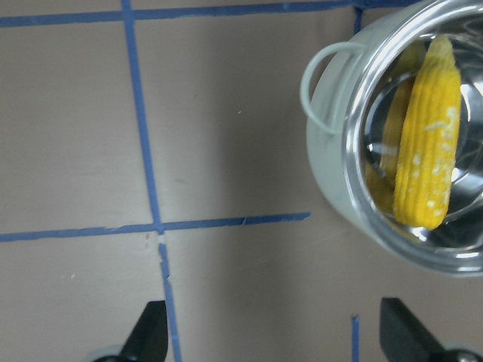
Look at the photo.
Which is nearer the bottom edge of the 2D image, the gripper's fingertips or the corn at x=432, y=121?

the gripper's fingertips

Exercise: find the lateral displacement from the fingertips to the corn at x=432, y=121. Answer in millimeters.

160 mm to the right

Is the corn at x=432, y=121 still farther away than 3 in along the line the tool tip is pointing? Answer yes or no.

yes

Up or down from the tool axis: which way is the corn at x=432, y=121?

up

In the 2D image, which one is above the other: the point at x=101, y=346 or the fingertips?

the fingertips

